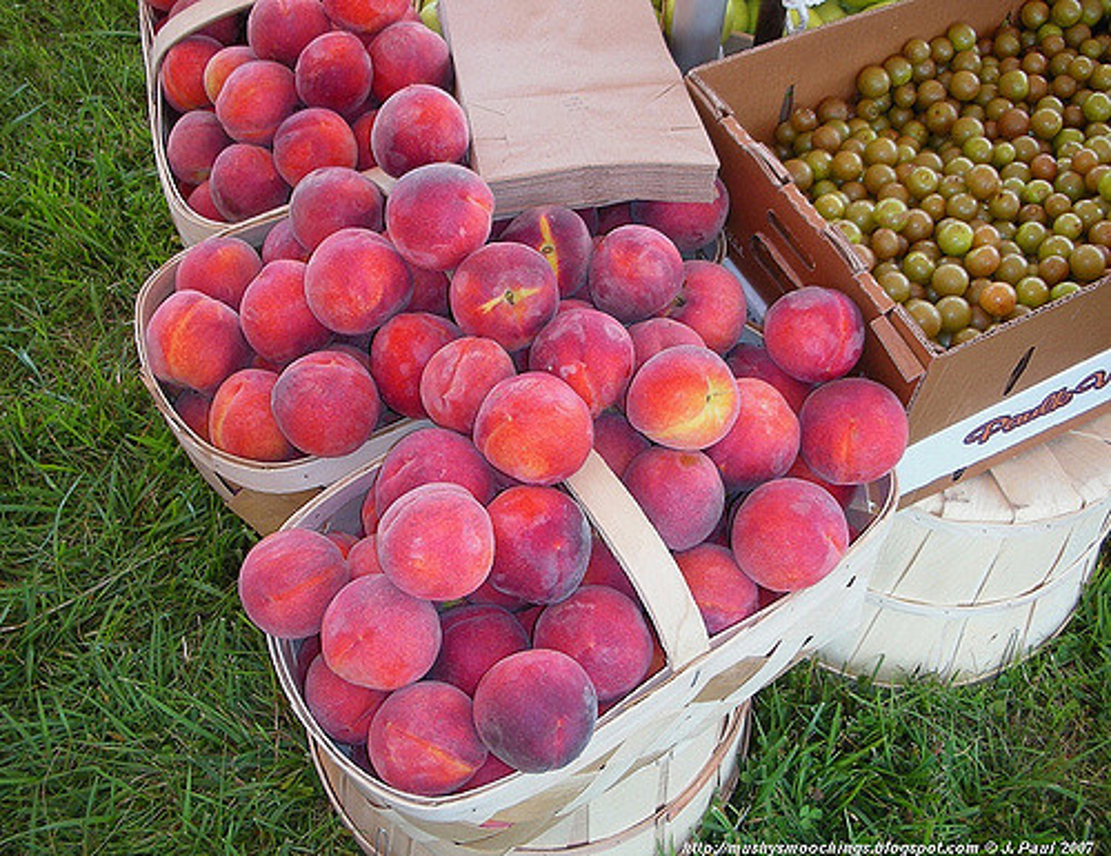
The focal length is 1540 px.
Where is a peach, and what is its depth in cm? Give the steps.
Location: (536, 710)
Edges: (474, 708), (596, 712)
Size in pixels = sqrt((596 - 474)^2 + (712 - 708)^2) = 122 px
Real size: about 7.2 cm
Distance from the camera = focal length * real size / size in pixels = 1540 * 7.2 / 122 = 90.9 cm
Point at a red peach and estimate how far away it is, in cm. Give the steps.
Location: (534, 428)
Edges: (481, 407), (589, 452)
Size in pixels = sqrt((589 - 481)^2 + (452 - 407)^2) = 117 px
Real size: about 7.3 cm
Distance from the camera = focal length * real size / size in pixels = 1540 * 7.3 / 117 = 96.1 cm
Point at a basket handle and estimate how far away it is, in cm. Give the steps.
Location: (643, 559)
Edges: (587, 456), (698, 657)
Size in pixels = sqrt((698 - 587)^2 + (657 - 456)^2) = 230 px
Real size: about 14.1 cm
Distance from the camera = focal length * real size / size in pixels = 1540 * 14.1 / 230 = 94.4 cm
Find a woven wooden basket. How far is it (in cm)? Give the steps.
Location: (652, 703)
Edges: (336, 765), (874, 561)
Size in pixels = sqrt((874 - 336)^2 + (765 - 561)^2) = 575 px
Real size: about 36.2 cm
Distance from the camera = focal length * real size / size in pixels = 1540 * 36.2 / 575 = 97.0 cm
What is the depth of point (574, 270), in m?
1.093
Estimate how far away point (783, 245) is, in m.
1.184
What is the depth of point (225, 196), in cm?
124.4
